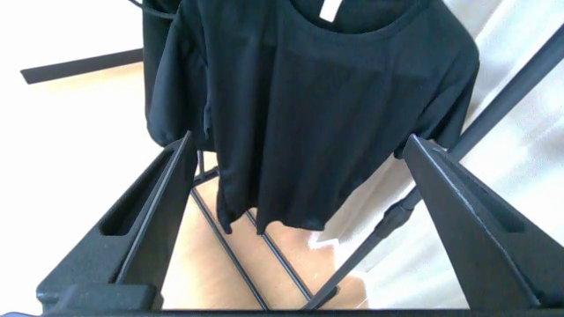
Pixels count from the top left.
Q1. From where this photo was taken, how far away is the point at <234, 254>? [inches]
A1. 44.5 in

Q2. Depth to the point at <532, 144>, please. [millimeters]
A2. 508 mm

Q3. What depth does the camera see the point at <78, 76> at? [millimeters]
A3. 1580 mm

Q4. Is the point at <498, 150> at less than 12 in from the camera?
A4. nope

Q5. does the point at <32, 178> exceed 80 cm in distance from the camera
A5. yep

